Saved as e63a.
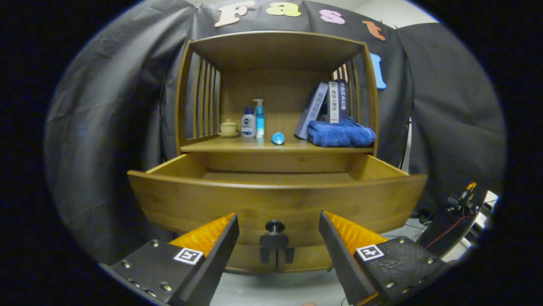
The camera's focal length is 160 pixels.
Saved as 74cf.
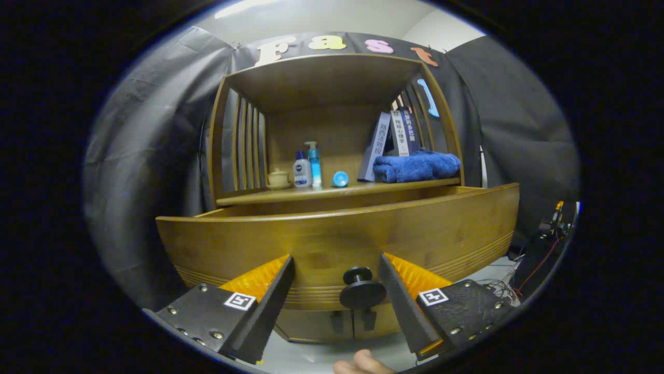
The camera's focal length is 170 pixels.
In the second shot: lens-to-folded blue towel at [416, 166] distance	285 mm
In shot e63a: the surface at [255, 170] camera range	479 mm
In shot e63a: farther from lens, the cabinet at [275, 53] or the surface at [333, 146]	the cabinet at [275, 53]
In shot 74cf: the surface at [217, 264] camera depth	152 mm
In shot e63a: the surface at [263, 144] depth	452 mm
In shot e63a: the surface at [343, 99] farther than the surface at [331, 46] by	130 mm
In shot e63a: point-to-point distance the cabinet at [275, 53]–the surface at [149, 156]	783 mm
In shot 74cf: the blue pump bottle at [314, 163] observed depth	565 mm
